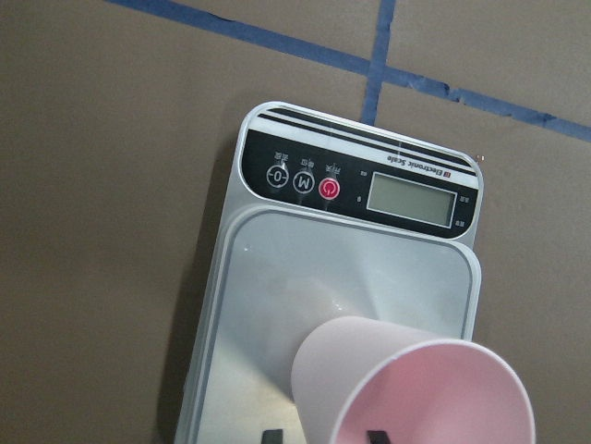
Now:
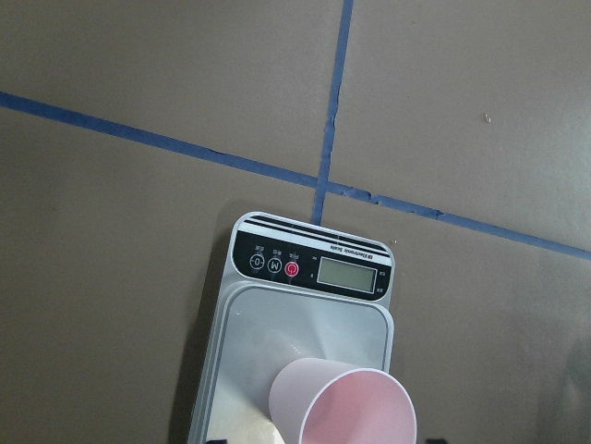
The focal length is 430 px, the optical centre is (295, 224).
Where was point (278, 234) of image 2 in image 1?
[309, 136]
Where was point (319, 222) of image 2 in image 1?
[373, 123]
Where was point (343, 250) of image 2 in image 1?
[408, 163]
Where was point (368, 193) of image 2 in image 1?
[445, 86]
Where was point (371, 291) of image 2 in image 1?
[447, 225]
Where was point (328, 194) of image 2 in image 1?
[385, 86]
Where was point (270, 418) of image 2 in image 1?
[292, 400]
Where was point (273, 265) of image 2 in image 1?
[302, 183]
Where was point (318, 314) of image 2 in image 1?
[367, 253]
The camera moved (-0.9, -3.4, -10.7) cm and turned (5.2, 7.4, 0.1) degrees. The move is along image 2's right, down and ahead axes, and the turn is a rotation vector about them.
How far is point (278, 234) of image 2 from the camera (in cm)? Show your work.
Match in image 1: (309, 136)
Lens distortion: small
Corrected for the turn = (309, 136) rotated by (-5.2, -7.4, -0.1) degrees = (253, 176)
Shift in y = 176 - 234 = -58 px
Pixels from centre = 176 - 224 = -48 px
Depth = (focal length * move down - pixels from centre * move ahead) / shift = (430 * (-3.4) - (-48) * (-10.7)) / (-58) = (-1462 - 513.6) / (-58) = -1975.6 / (-58) = 34.1 cm
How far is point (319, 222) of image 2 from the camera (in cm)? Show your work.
Match in image 1: (373, 123)
Lens distortion: small
Corrected for the turn = (373, 123) rotated by (-5.2, -7.4, -0.1) degrees = (316, 165)
Shift in y = 165 - 222 = -57 px
Pixels from centre = 165 - 224 = -59 px
Depth = (focal length * move down - pixels from centre * move ahead) / shift = (430 * (-3.4) - (-59) * (-10.7)) / (-57) = (-1462 - 631.3) / (-57) = -2093.3 / (-57) = 36.7 cm
